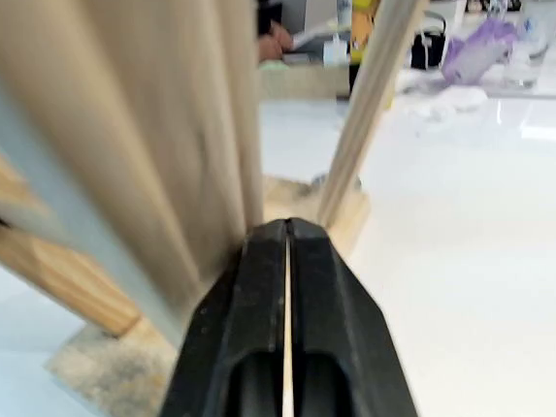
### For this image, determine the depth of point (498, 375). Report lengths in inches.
6.6 in

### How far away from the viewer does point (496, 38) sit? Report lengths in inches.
18.9 in

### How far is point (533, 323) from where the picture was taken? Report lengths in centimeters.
18.9 cm

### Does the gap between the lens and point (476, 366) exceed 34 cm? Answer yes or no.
no

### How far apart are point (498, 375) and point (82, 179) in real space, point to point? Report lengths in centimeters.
22.5 cm

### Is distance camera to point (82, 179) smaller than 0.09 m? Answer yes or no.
yes

